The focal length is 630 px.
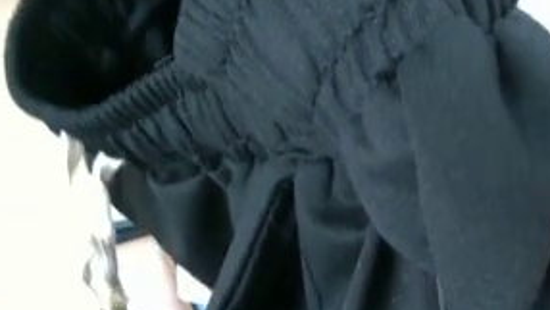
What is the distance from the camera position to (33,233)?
1337 mm

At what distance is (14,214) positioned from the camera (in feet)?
4.445

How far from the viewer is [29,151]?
4.780 ft

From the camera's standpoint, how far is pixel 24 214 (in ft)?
4.457

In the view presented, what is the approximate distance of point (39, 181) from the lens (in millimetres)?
1412

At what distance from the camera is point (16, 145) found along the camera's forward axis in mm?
1460
